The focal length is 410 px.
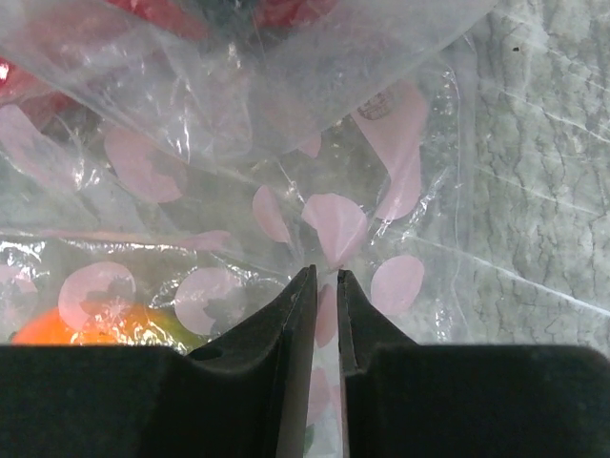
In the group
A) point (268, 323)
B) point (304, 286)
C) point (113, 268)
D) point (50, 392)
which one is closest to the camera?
point (50, 392)

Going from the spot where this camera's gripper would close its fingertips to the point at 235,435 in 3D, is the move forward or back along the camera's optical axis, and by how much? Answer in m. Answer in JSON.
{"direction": "back", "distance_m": 0.095}

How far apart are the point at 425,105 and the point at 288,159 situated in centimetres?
6.4

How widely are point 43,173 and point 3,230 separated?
32 millimetres

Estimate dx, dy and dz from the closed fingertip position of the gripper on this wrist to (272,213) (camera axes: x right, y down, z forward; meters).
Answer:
(-0.022, -0.025, 0.036)

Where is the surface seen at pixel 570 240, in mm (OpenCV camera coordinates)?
(128, 6, 188)

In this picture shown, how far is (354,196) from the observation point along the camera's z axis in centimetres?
18.3

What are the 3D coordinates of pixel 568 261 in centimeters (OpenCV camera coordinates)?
(12.9, 1.6, 19.1)

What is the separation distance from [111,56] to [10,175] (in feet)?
0.220

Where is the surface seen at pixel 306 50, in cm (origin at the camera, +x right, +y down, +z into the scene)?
(0.1, -7.4, 17.0)

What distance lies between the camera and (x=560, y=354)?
3.2 centimetres

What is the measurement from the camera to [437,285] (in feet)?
0.637

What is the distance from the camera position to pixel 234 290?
18.9 cm

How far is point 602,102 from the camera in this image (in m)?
0.174

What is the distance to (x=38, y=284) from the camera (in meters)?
0.193

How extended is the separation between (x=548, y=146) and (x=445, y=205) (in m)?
0.054

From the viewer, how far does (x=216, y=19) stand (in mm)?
166

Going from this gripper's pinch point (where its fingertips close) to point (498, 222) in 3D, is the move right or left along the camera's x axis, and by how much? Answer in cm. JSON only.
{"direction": "right", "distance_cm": 8.3}

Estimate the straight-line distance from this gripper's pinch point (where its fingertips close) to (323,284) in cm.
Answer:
3.9

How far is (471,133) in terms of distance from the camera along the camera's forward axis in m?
0.178

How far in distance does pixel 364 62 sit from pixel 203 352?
0.138 meters

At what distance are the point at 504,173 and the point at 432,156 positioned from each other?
0.035 meters

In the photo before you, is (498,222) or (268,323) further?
(498,222)

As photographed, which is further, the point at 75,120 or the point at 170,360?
the point at 75,120

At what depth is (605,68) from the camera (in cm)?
17.1

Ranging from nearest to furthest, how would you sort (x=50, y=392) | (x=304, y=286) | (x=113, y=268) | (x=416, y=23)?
(x=50, y=392)
(x=304, y=286)
(x=416, y=23)
(x=113, y=268)
